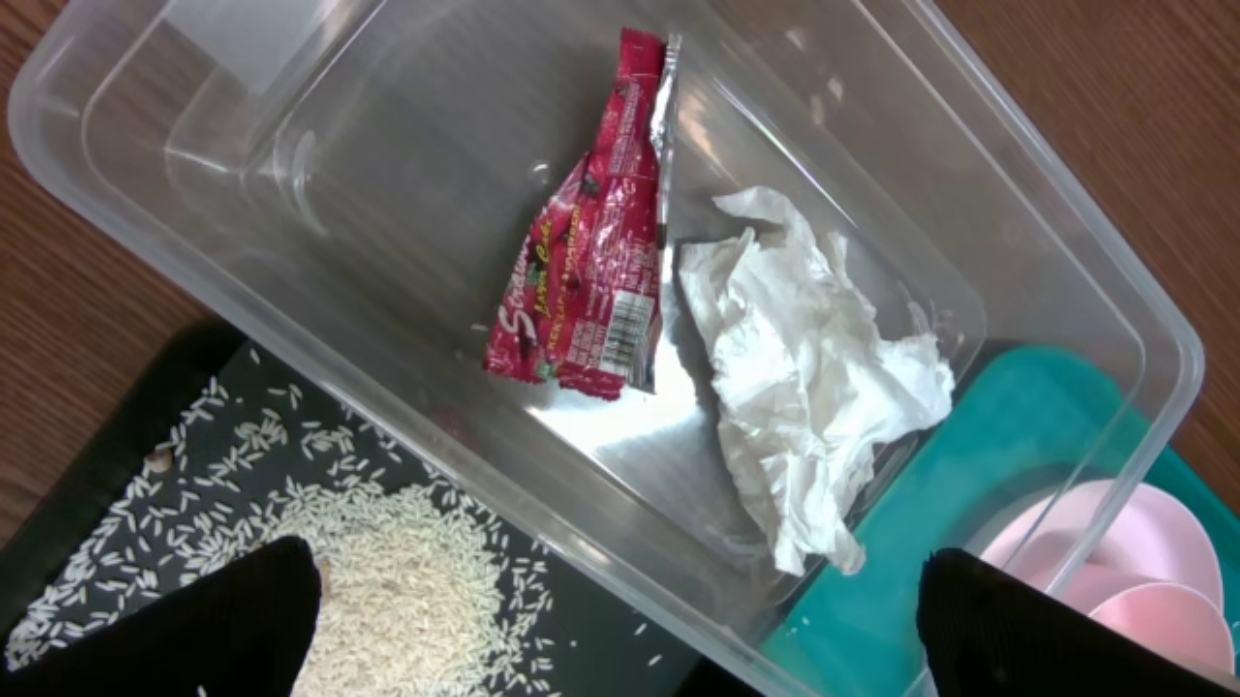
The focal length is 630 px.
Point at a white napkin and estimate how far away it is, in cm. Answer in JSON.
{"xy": [824, 388], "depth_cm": 26.0}
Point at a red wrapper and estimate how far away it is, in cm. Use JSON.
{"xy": [574, 328], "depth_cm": 24.9}
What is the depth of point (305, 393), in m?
0.250
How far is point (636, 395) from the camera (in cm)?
28.1
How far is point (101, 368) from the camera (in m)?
0.235
